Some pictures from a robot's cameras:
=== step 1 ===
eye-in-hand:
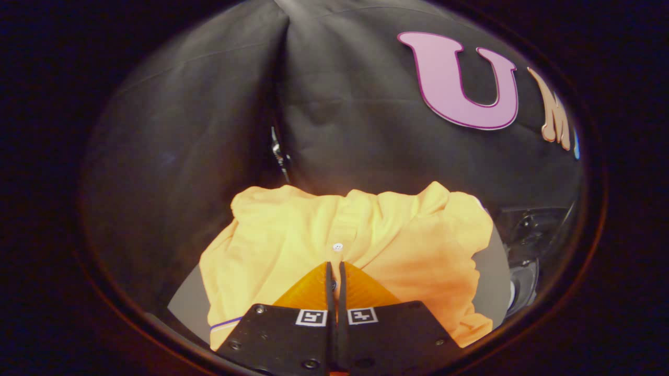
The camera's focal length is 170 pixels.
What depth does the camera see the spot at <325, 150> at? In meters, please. Around 0.485 metres
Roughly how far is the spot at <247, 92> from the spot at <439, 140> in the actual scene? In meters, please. Around 0.487 metres
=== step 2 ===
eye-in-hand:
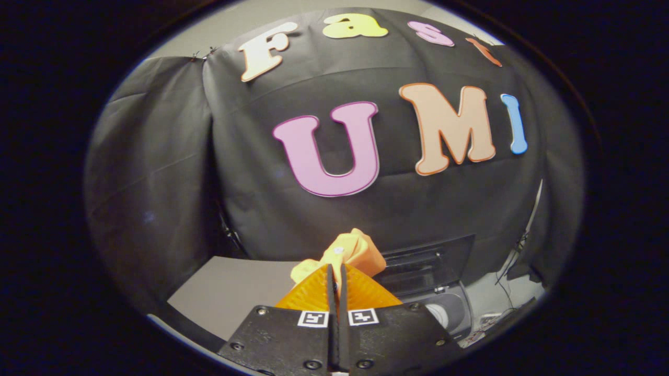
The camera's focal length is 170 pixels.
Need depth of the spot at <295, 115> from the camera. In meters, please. Around 0.419 metres
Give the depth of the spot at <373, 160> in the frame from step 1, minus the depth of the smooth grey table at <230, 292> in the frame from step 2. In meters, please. 0.205 metres
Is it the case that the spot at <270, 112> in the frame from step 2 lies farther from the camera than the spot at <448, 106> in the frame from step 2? Yep
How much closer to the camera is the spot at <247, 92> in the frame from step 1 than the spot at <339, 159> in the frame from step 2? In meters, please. 0.186 metres
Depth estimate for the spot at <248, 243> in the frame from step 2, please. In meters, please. Around 0.630 metres
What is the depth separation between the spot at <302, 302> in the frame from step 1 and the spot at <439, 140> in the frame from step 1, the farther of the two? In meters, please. Around 0.282 metres
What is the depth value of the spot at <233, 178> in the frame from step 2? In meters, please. Around 0.528 metres
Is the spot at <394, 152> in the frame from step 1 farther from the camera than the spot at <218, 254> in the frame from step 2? Nope
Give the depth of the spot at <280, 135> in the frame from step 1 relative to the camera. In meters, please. Around 0.474 metres
